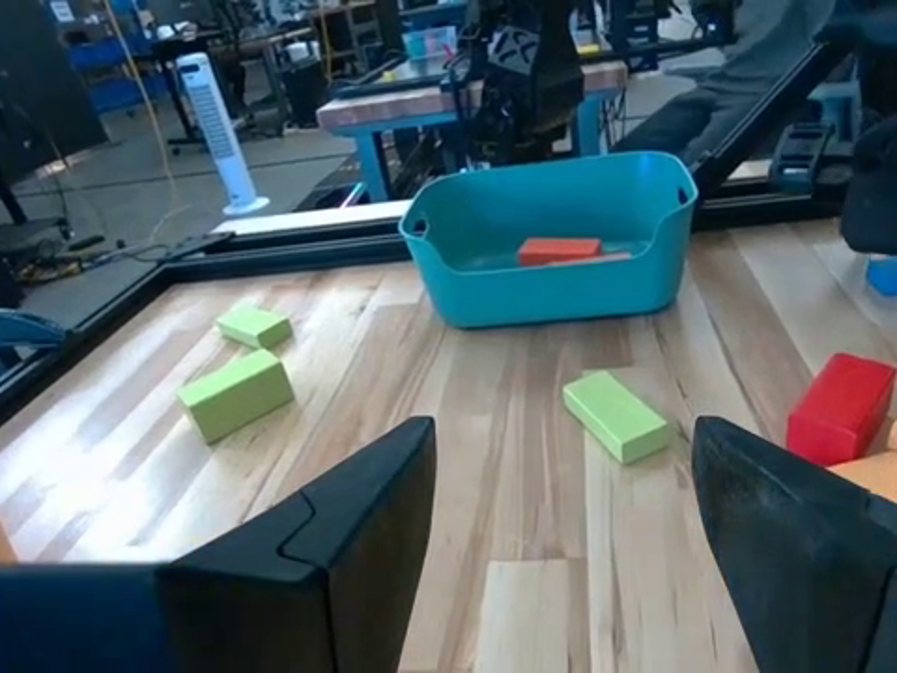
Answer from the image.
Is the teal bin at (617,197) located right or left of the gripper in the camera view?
right
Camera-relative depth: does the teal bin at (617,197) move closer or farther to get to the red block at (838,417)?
closer
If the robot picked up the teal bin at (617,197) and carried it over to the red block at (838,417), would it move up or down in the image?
down
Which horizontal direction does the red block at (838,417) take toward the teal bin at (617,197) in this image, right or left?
left
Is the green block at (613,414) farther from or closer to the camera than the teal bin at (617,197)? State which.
closer
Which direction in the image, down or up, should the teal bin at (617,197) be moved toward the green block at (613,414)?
down
